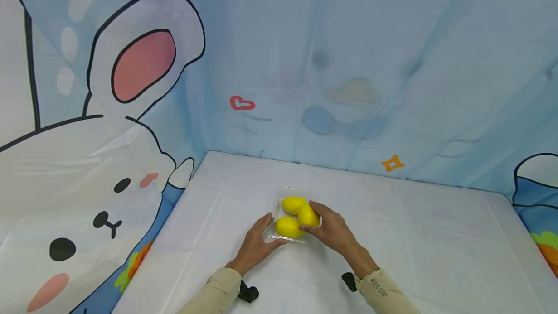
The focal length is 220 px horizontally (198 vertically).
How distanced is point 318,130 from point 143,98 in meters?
0.448

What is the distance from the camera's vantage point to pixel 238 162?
80.8 cm

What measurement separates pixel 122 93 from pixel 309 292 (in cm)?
61.2

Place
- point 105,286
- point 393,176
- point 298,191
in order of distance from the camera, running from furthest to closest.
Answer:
point 393,176, point 298,191, point 105,286

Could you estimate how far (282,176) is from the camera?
771 mm

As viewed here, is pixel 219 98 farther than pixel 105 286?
Yes

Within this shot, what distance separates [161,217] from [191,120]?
32.3 centimetres

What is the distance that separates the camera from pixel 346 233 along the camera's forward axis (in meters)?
0.488

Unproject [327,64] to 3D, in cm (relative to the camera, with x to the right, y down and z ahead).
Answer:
(10.3, -22.3, 48.7)

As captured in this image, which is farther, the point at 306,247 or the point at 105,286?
the point at 306,247

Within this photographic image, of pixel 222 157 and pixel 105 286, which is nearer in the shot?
pixel 105 286

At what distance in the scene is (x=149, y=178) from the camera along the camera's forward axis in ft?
1.737

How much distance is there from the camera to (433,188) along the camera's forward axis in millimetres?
772

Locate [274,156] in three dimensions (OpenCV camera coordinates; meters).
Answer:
(-0.017, -0.002, 0.805)

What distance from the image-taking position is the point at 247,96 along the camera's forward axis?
0.587 meters

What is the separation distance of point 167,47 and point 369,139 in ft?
1.861

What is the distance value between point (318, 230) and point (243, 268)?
0.621ft

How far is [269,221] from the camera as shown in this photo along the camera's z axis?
57.1cm

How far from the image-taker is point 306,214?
564mm

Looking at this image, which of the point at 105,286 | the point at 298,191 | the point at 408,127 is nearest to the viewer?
the point at 105,286

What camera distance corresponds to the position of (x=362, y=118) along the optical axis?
1.911 ft

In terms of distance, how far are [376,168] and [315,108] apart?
0.341m

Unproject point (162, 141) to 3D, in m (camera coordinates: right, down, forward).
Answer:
(-0.286, -0.042, 0.530)
